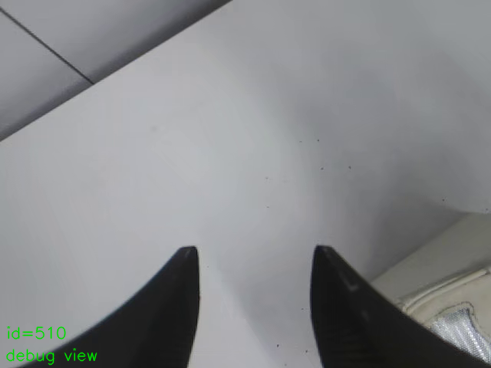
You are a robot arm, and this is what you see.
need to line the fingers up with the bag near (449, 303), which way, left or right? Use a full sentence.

The bag near (449, 303) lies to the gripper's right.

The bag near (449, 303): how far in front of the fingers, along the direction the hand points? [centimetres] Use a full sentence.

Moving straight along its axis, the tool tip reaches the level of the bag near (449, 303) after 9.3 cm.

